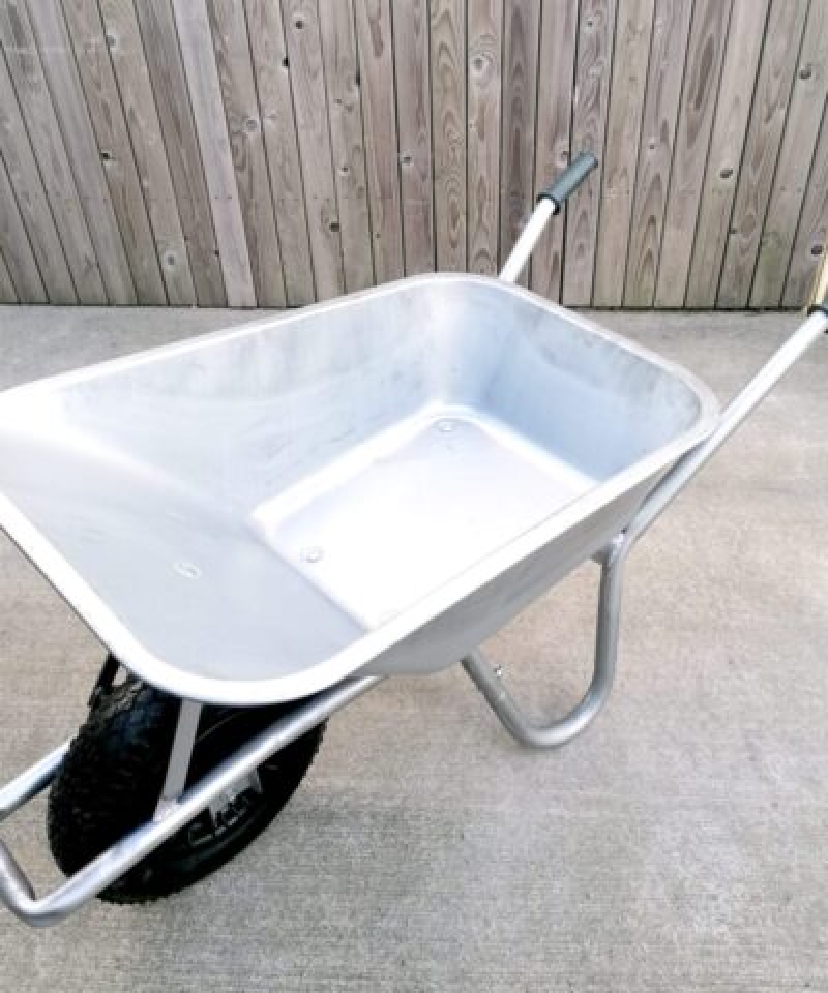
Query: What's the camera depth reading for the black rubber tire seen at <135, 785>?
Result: 138 centimeters, roughly.
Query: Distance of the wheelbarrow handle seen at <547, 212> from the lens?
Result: It's 173 centimeters away.
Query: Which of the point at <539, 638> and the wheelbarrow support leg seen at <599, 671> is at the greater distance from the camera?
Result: The point at <539, 638> is further away.
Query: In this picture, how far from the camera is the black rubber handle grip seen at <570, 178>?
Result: 176 centimeters or so.
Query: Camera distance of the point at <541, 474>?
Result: About 177 centimeters from the camera.
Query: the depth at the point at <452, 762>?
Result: Close to 176 centimeters.
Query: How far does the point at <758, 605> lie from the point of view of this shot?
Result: About 201 centimeters.
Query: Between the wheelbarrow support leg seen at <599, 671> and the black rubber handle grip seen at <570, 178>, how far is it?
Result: Somewhere around 76 centimeters.
